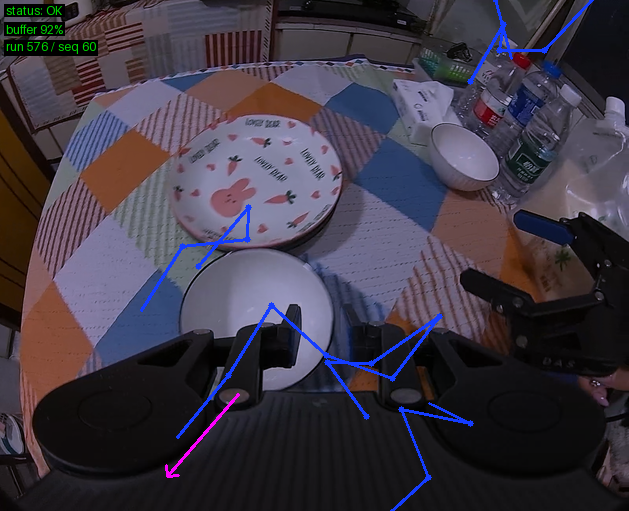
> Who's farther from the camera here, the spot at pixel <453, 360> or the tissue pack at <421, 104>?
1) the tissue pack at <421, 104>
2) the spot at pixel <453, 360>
1
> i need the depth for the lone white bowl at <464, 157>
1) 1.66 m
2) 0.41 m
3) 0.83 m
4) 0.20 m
2
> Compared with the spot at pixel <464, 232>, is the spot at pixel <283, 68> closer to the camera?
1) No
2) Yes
1
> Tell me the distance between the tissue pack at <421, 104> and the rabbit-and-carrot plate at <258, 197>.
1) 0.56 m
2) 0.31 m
2
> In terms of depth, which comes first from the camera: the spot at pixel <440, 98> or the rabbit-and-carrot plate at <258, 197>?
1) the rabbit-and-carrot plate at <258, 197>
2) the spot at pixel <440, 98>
1
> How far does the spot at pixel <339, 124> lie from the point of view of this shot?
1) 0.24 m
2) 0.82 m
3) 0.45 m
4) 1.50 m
3
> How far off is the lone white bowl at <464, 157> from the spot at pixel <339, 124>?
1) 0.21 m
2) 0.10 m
1
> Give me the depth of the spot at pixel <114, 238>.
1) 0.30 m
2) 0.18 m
1
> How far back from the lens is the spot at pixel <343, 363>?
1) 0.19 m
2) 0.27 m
2
